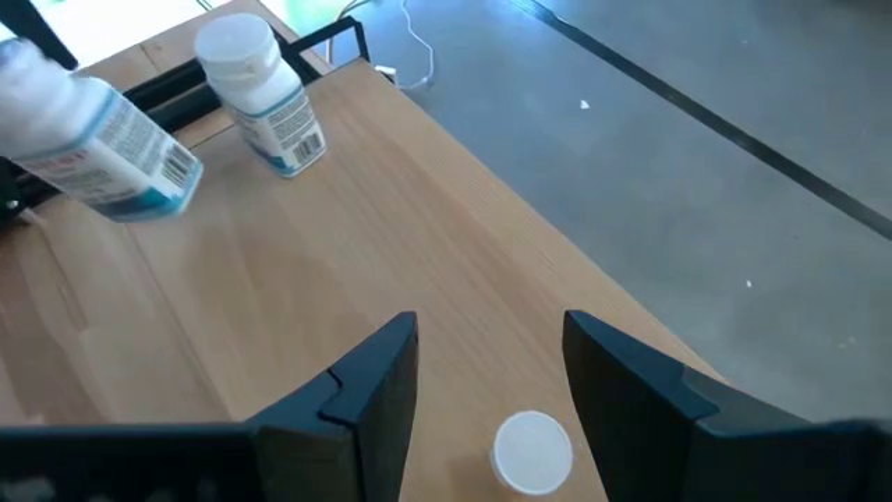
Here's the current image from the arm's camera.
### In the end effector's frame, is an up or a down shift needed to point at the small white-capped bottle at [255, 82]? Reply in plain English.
In gripper coordinates, the vertical direction toward the small white-capped bottle at [255, 82] is up.

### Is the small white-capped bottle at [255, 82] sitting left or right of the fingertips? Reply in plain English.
Aligning the TCP with the small white-capped bottle at [255, 82] requires a shift to the left.

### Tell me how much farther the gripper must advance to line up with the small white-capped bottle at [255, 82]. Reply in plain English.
The gripper's remaining advance to be level with the small white-capped bottle at [255, 82] is 6.3 in.

